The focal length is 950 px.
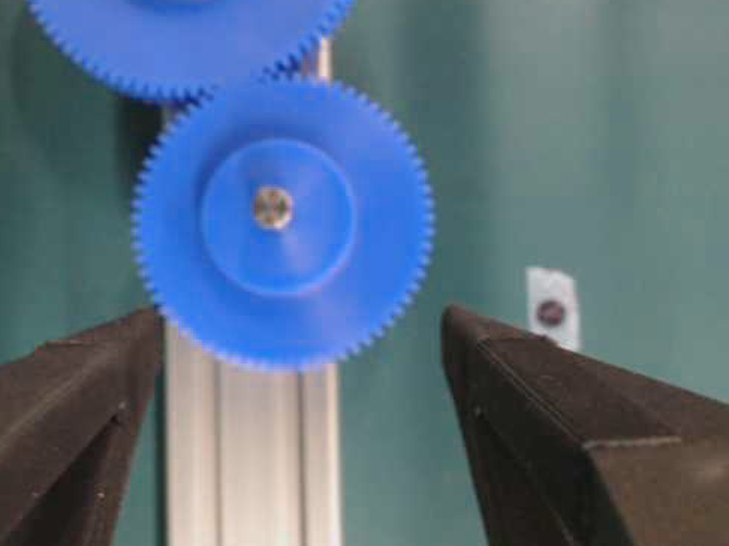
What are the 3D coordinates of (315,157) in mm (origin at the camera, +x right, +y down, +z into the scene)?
(-16, -37, 308)

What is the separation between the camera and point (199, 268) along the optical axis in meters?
0.31

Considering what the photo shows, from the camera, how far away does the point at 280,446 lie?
348mm

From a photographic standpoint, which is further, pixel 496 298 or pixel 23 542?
pixel 496 298

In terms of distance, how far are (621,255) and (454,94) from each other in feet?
0.29

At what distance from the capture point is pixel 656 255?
36.9 cm

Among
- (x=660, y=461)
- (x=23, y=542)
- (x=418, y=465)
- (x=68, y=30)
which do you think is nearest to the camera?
(x=660, y=461)

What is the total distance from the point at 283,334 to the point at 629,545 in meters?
0.23

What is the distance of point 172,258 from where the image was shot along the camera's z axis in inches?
12.41

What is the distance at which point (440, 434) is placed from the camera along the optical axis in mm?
363

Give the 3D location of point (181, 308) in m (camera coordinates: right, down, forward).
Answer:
(-0.061, 0.012, 0.315)

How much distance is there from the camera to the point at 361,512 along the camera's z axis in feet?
1.18

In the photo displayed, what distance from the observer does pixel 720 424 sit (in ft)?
0.32

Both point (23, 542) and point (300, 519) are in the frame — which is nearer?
point (23, 542)

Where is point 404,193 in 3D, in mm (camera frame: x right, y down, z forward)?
(13, -26, 315)

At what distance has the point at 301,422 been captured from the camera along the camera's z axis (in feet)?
1.15

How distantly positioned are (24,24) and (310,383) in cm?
18.5

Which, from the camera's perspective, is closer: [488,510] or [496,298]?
[488,510]

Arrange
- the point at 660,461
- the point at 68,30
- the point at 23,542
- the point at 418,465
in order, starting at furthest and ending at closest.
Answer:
the point at 418,465 > the point at 68,30 > the point at 23,542 > the point at 660,461

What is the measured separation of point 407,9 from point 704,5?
0.12 meters

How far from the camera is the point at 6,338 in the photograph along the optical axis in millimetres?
367

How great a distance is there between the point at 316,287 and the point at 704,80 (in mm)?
179

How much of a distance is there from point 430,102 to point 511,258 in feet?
0.23
